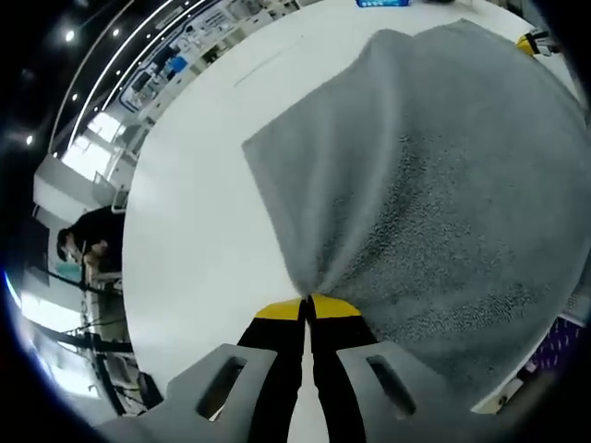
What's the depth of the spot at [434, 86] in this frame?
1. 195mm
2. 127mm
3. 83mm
2
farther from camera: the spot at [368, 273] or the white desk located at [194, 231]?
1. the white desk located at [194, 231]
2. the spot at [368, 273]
1
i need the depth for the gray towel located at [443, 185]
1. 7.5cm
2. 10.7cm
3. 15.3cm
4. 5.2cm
2
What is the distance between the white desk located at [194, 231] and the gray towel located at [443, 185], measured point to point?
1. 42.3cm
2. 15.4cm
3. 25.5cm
3
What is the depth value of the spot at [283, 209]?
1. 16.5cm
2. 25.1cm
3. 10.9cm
1
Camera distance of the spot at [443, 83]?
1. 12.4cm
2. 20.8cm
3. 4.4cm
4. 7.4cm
1
